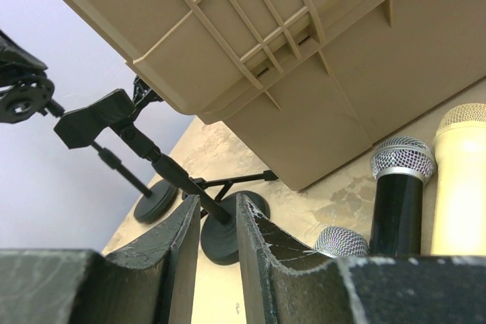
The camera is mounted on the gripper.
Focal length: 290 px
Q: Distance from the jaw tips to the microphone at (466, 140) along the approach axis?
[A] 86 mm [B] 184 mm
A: A
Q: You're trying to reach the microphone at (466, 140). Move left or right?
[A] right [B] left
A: A
